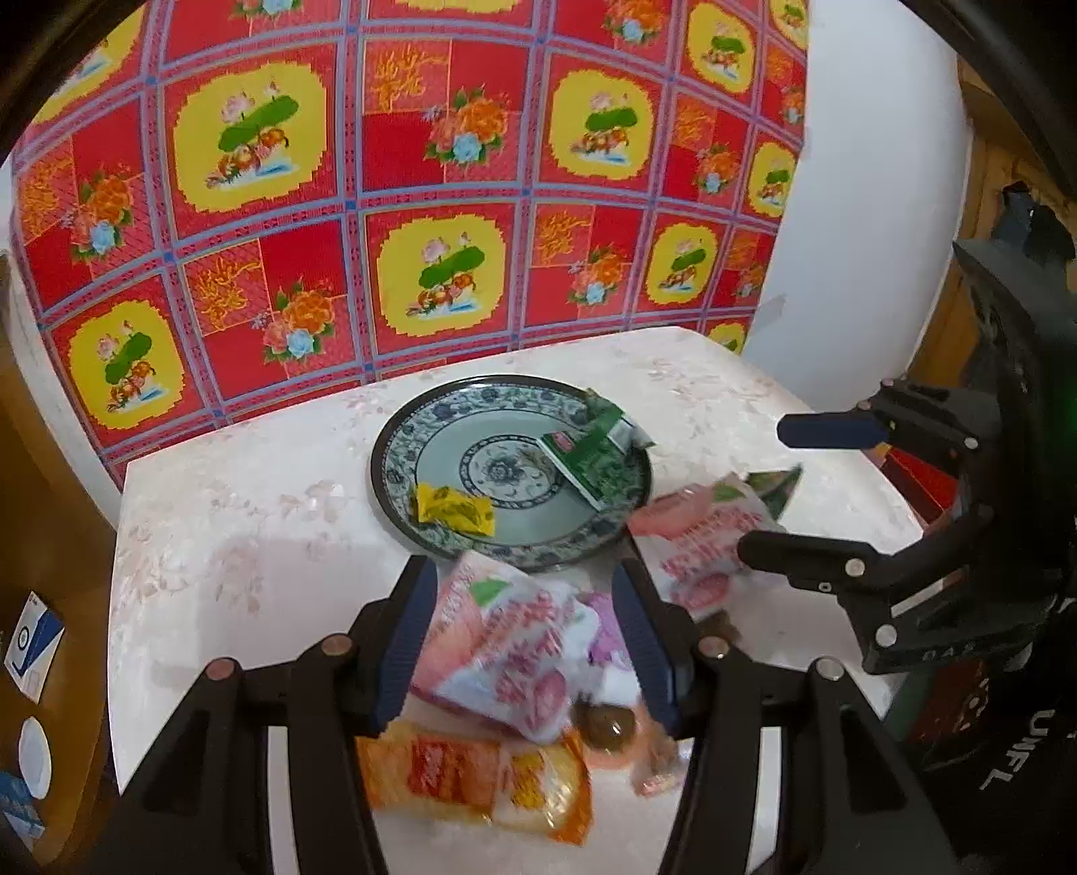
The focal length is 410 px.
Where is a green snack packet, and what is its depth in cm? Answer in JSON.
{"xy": [775, 487], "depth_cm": 21.1}
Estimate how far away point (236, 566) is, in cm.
19.6
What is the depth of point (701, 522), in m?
0.184
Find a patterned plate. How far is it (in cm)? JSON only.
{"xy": [465, 435], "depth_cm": 28.9}
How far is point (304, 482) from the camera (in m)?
0.250
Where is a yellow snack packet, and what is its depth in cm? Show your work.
Location: (469, 515)
Opposite edges: (415, 500), (494, 519)
Apparent size = √((494 - 415)² + (519 - 500)²) = 81 px
True size ≈ 4.5 cm
Distance from the camera = focal length · true size / apparent size = 410 · 4.5 / 81 = 22.8 cm
